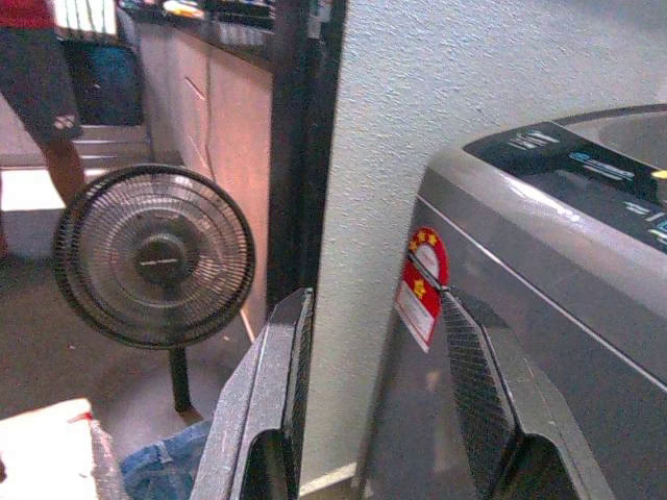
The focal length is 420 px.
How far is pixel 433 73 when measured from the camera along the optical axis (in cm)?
49.4

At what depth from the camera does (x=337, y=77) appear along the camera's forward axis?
1.470 feet

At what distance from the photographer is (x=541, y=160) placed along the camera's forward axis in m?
0.333

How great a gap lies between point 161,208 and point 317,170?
15.39 inches

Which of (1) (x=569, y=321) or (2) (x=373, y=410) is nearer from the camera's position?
(1) (x=569, y=321)

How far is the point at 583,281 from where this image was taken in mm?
244

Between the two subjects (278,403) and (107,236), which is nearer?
(278,403)

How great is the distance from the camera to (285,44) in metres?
0.477

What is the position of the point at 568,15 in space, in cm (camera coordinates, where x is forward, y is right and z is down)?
(53.8, 30.2, -29.6)

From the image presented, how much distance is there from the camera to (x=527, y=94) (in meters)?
0.572

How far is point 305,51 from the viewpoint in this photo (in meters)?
0.446

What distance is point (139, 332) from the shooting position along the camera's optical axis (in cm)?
79.8

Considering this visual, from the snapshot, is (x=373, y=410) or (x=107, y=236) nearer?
(x=373, y=410)

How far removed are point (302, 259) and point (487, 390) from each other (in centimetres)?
47.9

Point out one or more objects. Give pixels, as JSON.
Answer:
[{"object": "counter", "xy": [235, 115]}]

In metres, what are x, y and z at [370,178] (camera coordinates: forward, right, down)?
(0.530, 0.047, -0.085)

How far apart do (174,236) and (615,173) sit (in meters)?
0.681

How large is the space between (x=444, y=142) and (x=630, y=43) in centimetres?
33.2
